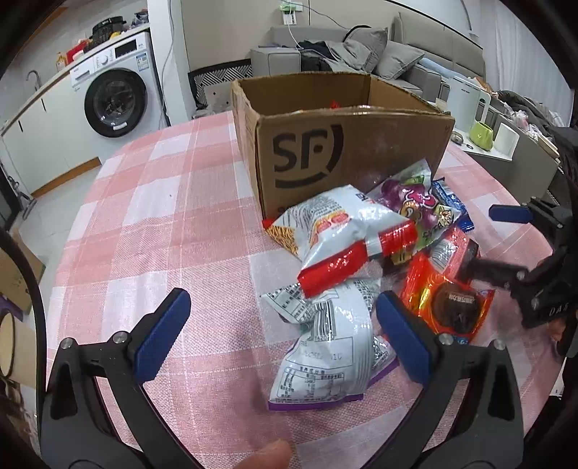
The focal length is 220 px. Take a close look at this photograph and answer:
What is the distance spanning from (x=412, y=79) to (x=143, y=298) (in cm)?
289.2

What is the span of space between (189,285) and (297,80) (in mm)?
315

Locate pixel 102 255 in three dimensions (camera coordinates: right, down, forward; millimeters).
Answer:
(-219, 34, 201)

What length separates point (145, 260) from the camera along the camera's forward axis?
198 millimetres

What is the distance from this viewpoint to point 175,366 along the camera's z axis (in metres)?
0.14

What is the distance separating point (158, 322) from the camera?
0.07 meters

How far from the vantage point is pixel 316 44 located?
67.67 inches

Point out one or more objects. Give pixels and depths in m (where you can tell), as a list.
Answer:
- orange bag (448, 303)
- grey sofa (276, 61): 1.393 m
- kettle (466, 94)
- brown cardboard box (347, 144)
- washing machine (119, 90): 1.144 m
- round table (163, 224)

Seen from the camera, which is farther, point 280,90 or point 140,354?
point 280,90

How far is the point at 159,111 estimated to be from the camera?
61.51 inches

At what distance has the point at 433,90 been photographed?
1.72 meters

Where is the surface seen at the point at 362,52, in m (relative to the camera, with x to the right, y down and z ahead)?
(0.796, -1.794, 1.664)

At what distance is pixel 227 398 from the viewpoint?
0.406 ft

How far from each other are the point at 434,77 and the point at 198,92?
267.7 centimetres

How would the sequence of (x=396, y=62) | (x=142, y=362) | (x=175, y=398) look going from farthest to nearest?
(x=396, y=62), (x=175, y=398), (x=142, y=362)

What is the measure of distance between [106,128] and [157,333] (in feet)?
7.41

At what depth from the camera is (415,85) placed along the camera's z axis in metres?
1.81

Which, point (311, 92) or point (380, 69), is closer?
point (311, 92)
